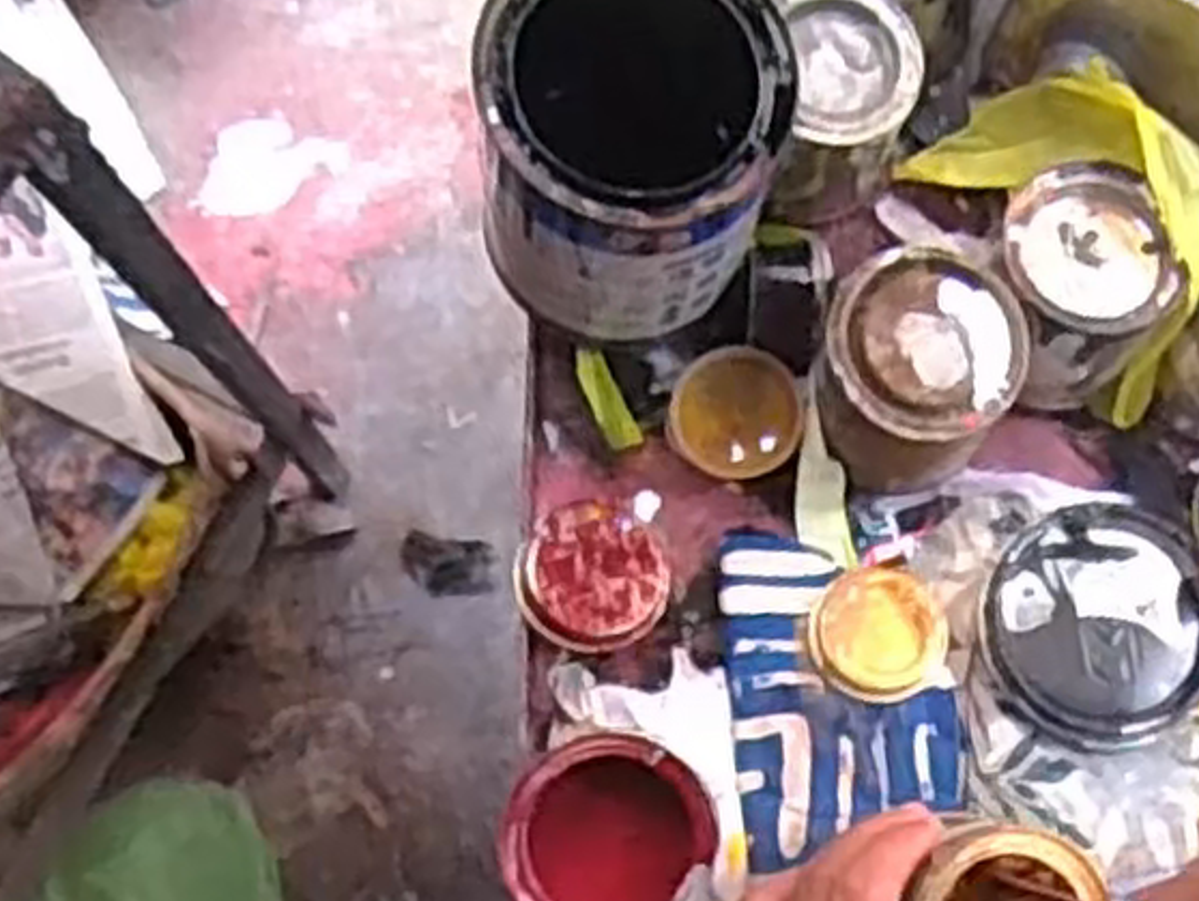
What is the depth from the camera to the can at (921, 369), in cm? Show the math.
Edges: (921, 245), (921, 491)
True size parallel to the image plane ≈ 9.5 cm
Size in the image = 491 − 245 = 246 px
Focal length ≈ 1560 px
Distance from the camera = focal length × true size ÷ size in the image = 1560 × 9.5 ÷ 246 = 60.2 cm
